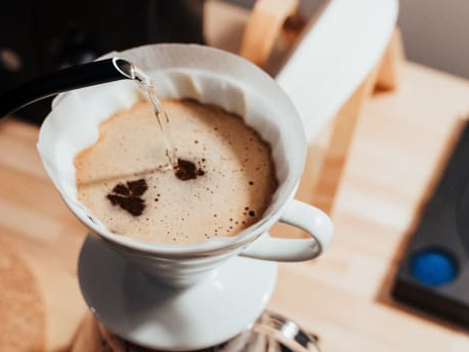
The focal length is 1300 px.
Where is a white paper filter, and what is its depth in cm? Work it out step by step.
Position in the image: (177, 82)
Edges: (41, 130), (296, 112)
Size in the image = sqrt((296 - 41)**2 + (130 - 112)**2) = 256 px
Real size ~ 11.3 cm
Distance = focal length * real size / size in the image = 1300 * 11.3 / 256 = 57.4 cm
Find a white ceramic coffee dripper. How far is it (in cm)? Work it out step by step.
Position in the image: (208, 266)
Edges: (184, 45), (187, 348)
Size in the image = sqrt((187 - 184)**2 + (348 - 45)**2) = 303 px
Real size ~ 13.6 cm
Distance = focal length * real size / size in the image = 1300 * 13.6 / 303 = 58.3 cm
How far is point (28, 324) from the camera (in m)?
0.776
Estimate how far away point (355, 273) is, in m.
0.804
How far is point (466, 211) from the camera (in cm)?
80.2
